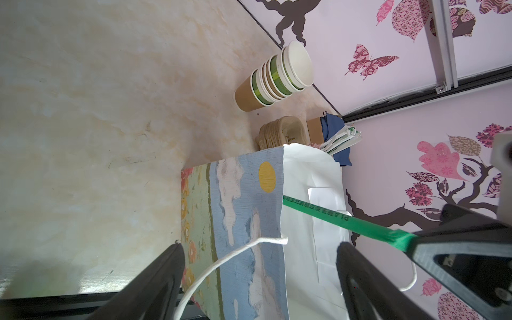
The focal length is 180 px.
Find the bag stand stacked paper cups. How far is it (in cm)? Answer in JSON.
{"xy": [276, 77], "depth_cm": 36.2}
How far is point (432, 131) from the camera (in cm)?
73.4
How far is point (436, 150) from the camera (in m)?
0.704
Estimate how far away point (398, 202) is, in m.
0.735
